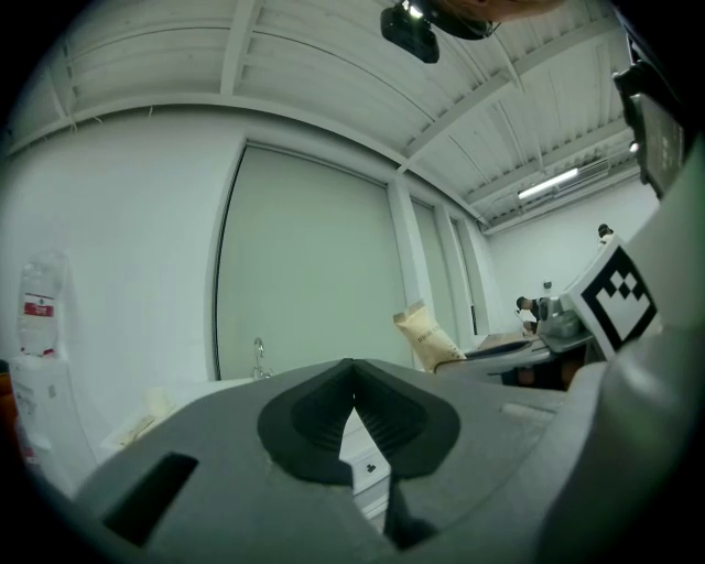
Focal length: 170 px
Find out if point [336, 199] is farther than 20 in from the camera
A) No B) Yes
B
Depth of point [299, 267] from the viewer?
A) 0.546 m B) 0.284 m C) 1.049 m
C
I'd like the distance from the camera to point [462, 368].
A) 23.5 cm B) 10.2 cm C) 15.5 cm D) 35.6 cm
B
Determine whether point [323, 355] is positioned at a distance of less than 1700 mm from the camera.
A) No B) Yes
B
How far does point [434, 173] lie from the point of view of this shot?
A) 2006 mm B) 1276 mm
A
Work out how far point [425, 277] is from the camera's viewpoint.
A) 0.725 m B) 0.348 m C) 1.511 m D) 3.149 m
C
